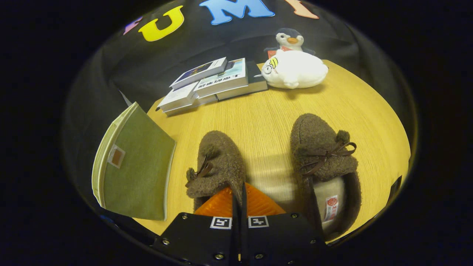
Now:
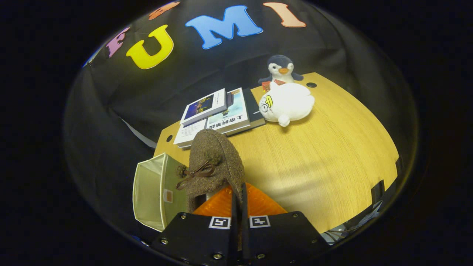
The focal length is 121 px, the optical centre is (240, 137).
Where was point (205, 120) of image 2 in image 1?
[197, 82]
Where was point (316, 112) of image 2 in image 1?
[329, 87]
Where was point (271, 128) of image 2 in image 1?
[275, 93]
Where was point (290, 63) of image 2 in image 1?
[300, 36]
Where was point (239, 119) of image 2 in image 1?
[235, 77]
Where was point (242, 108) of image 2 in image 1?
[241, 70]
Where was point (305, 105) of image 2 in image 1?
[316, 71]
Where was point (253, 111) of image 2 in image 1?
[254, 74]
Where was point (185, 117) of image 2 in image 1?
[177, 80]
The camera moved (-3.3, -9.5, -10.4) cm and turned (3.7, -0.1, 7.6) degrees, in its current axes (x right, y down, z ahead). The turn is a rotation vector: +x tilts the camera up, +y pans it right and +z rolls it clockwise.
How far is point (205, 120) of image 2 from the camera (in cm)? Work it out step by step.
Same point in image 1: (197, 82)
Lens distortion: too large to triangulate
Depth by eye ≈ 48.9 cm
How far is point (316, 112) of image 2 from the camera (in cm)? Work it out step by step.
Same point in image 1: (329, 87)
Lens distortion: too large to triangulate
Depth by eye ≈ 38.8 cm
